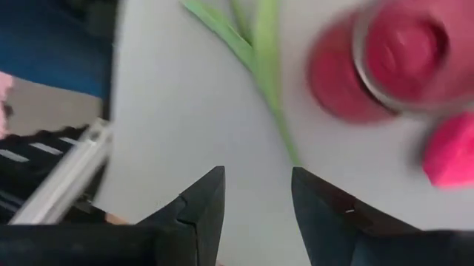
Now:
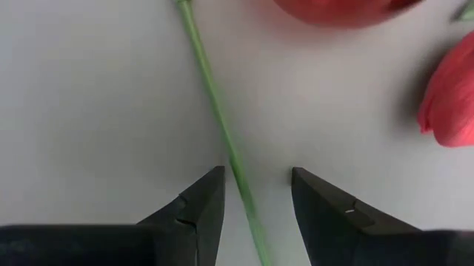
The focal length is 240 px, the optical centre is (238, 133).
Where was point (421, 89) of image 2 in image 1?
[425, 146]
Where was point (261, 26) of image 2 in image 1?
[318, 115]
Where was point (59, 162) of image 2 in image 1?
hidden
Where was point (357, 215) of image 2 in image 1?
on the gripper
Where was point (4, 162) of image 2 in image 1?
[182, 188]
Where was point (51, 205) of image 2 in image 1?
hidden
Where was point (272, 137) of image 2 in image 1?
[327, 175]
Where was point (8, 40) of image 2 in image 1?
[186, 128]
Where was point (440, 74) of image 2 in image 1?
[433, 140]
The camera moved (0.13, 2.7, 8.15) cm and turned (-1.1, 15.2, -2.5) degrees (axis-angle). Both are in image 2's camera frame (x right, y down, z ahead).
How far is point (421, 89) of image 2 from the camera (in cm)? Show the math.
Same point in image 1: (425, 146)
Lens distortion: small
Without the rotation = (425, 146) rotated by (1.1, -15.2, 2.5) degrees = (338, 146)
Shift in x = 338 - 421 = -83 px
Pixels from centre = 338 - 238 = 100 px
Depth = (focal length · move right - pixels from centre · move ahead) / shift = (240 · 0.13 - 100 · 8.15) / (-83) = (31.2 - 815) / (-83) = -783.8 / (-83) = 9.4 cm
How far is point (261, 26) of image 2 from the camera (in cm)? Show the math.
Same point in image 1: (318, 115)
Lens distortion: small
Without the rotation = (318, 115) rotated by (1.1, -15.2, 2.5) degrees = (252, 113)
Shift in y = 113 - 26 = 87 px
Pixels from centre = 113 - 133 = -20 px
Depth = (focal length · move down - pixels from centre · move ahead) / shift = (240 · 2.7 - (-20) · 8.15) / 87 = (648 - (-163)) / 87 = 811 / 87 = 9.3 cm
